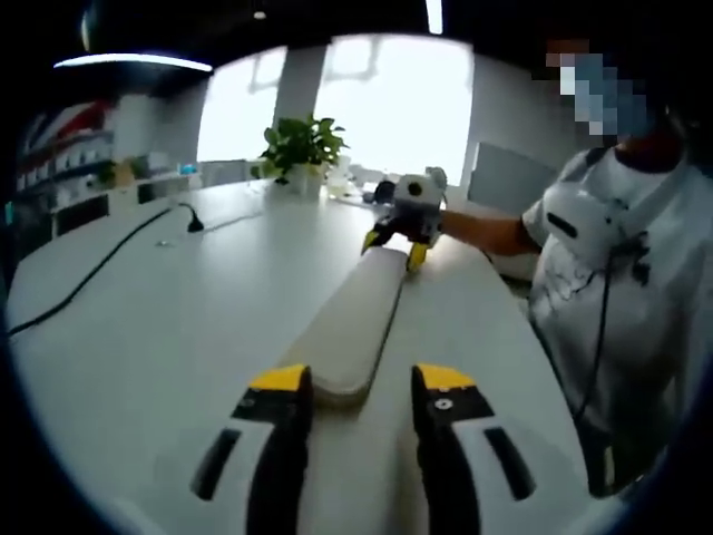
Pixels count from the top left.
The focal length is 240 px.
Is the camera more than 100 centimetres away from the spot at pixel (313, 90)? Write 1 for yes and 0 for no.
1
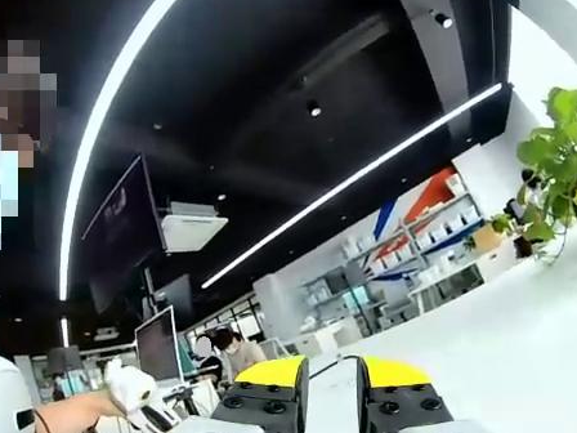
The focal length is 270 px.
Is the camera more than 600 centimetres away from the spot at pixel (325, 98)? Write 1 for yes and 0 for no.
0
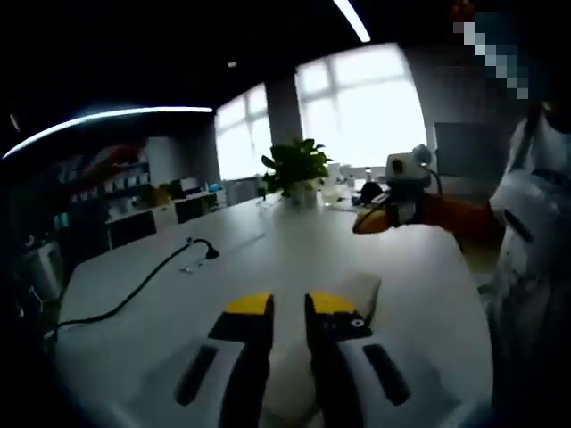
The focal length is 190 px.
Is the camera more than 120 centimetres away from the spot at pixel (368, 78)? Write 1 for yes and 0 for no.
1
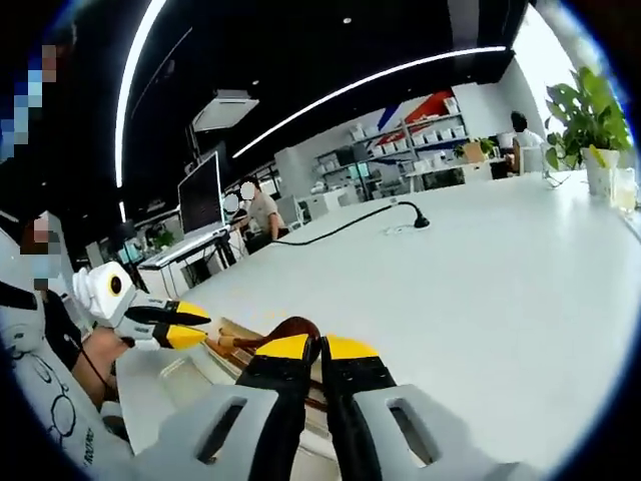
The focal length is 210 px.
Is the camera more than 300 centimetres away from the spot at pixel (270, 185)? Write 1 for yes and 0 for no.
1
